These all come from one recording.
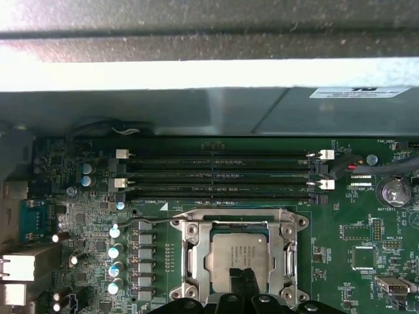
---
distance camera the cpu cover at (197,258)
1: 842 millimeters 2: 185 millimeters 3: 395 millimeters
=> 2
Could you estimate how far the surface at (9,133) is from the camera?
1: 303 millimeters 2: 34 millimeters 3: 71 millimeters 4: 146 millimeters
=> 4
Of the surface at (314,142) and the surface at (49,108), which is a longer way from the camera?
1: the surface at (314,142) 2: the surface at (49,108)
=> 1
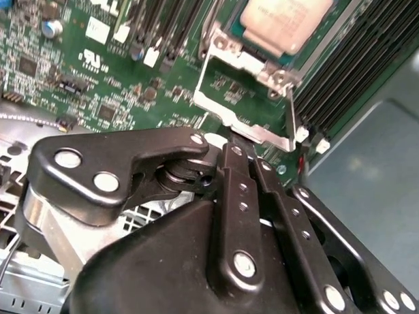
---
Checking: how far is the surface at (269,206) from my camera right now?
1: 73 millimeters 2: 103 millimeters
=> 2
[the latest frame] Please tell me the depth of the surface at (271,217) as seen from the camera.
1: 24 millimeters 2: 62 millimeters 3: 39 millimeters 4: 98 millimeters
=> 4
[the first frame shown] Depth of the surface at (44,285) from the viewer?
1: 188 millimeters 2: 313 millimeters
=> 1
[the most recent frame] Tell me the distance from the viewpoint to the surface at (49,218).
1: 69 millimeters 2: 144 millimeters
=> 1
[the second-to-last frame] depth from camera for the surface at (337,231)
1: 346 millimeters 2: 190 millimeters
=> 2
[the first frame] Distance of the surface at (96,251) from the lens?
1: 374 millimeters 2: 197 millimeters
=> 2
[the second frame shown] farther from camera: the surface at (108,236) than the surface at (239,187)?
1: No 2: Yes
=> 1
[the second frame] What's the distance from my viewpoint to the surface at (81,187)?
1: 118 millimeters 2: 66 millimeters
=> 2
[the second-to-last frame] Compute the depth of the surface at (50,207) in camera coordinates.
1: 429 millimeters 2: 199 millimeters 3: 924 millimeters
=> 2
